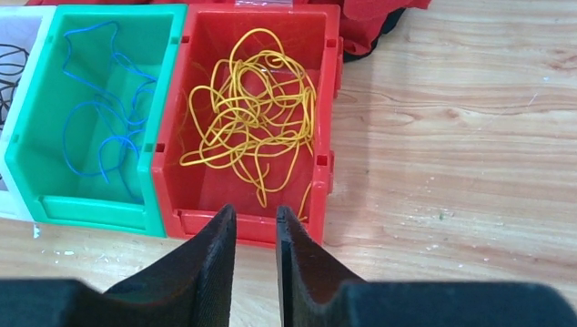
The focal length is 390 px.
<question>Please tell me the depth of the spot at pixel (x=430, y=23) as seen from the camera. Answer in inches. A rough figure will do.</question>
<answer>14</answer>
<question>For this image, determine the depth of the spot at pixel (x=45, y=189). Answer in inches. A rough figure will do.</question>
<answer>12</answer>
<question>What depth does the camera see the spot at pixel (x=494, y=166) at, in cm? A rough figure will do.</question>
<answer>32</answer>
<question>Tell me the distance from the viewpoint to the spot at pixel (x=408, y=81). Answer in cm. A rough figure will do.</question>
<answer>35</answer>
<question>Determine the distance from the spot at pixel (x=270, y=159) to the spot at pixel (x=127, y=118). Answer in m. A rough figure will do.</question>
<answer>0.15</answer>
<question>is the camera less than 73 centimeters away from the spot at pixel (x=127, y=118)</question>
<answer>Yep.</answer>
